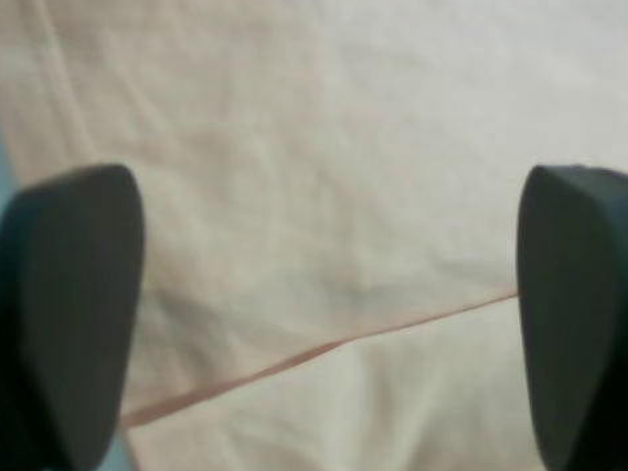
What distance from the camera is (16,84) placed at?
18.1 centimetres

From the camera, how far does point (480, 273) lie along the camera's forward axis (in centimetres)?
19.7

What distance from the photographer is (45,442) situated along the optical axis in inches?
3.39

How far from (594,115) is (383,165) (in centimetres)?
6.3

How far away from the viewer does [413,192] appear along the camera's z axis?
19.4 cm

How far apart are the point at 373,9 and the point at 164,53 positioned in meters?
0.055

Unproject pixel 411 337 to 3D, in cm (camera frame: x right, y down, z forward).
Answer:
(2.7, 2.8, 19.4)

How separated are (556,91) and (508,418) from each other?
0.092m

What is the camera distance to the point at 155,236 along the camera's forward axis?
0.185 meters

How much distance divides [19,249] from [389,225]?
12.6cm

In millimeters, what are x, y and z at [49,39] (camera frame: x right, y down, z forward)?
(-64, -48, 182)

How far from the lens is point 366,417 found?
0.192 meters

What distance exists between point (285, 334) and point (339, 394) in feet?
0.071

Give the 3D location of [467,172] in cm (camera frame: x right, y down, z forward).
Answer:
(4.2, -1.7, 19.6)

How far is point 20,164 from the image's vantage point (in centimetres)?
18.2

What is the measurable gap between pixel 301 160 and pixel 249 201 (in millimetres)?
17

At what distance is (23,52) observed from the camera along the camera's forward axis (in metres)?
0.181

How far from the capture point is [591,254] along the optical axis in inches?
3.12
